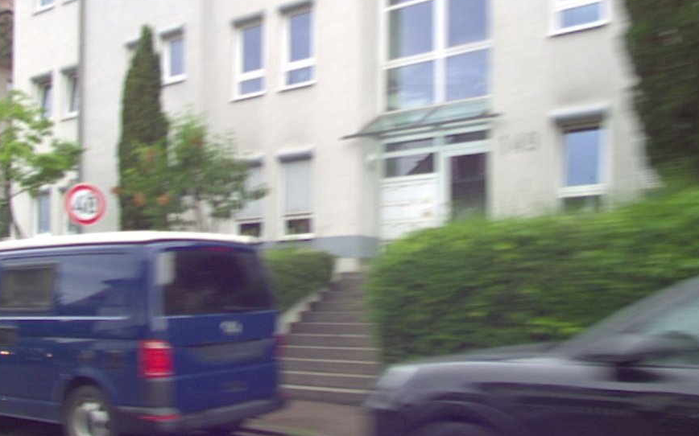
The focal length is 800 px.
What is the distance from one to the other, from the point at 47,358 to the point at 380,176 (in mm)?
8719

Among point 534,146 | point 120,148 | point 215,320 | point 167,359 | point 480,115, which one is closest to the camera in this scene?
point 167,359

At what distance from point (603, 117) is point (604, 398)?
8908mm

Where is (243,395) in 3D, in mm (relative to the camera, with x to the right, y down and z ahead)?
(-957, 1546, 7067)

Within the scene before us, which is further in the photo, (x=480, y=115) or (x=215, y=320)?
(x=480, y=115)

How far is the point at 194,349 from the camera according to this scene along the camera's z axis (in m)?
6.70

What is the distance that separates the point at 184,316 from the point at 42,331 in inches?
59.9

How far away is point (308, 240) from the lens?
1483 cm

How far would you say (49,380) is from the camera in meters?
7.03

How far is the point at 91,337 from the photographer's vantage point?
6.71 m

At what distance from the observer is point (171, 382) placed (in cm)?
644

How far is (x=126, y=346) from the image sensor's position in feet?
21.4

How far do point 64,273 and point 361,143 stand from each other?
26.2ft

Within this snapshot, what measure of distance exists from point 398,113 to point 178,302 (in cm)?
905

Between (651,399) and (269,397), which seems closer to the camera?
(651,399)

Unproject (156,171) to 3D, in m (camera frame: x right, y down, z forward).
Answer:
(-3.49, -0.80, 14.32)

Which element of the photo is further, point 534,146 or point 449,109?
point 449,109

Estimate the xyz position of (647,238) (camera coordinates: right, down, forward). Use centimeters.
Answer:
(271, 20, 762)

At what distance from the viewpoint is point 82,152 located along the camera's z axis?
51.7 ft

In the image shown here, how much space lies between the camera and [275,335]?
298 inches

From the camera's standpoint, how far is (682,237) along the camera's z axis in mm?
7448

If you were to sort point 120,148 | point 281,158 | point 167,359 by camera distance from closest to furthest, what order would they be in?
point 167,359, point 281,158, point 120,148

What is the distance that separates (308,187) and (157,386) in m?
8.87
